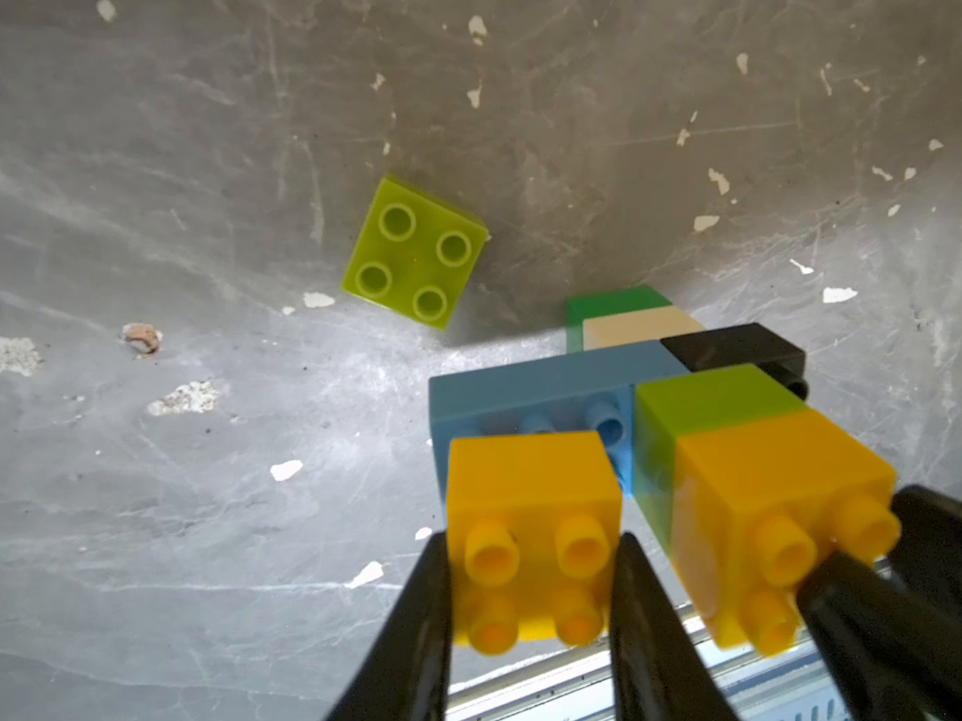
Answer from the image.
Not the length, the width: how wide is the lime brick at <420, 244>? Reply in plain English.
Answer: In reality, the lime brick at <420, 244> is 3.1 centimeters wide.
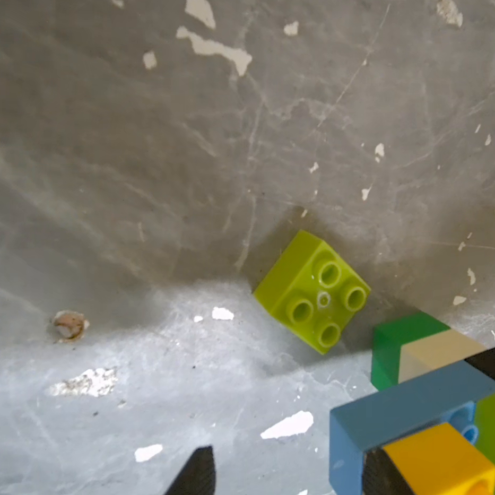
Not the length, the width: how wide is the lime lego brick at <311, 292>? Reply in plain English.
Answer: In reality, the lime lego brick at <311, 292> is 3.6 centimeters wide.
